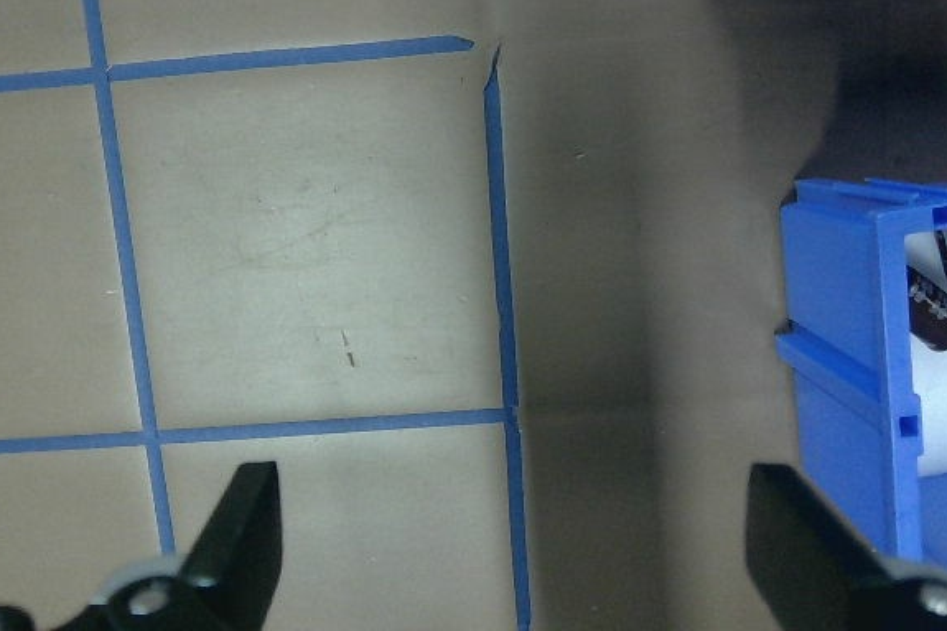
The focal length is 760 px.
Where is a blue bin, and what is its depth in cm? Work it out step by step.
Location: (845, 346)
Endpoints: (867, 183), (867, 536)
Span in the image = 536 - 183 = 353 px
Real span: about 18.8 cm
Depth = focal length * real span / span in the image = 760 * 18.8 / 353 = 40.5 cm
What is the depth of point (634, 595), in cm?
51.2
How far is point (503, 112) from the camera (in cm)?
47.0
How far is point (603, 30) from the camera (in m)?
0.461
